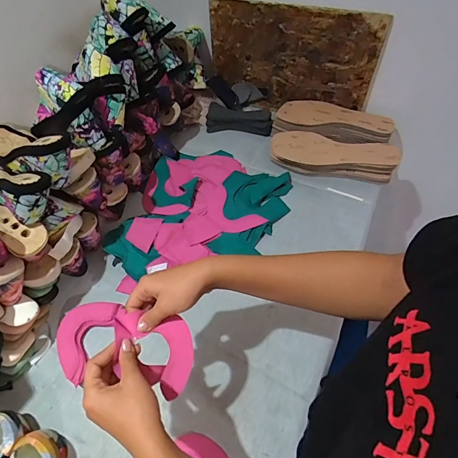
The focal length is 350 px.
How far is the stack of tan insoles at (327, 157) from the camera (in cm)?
75.7
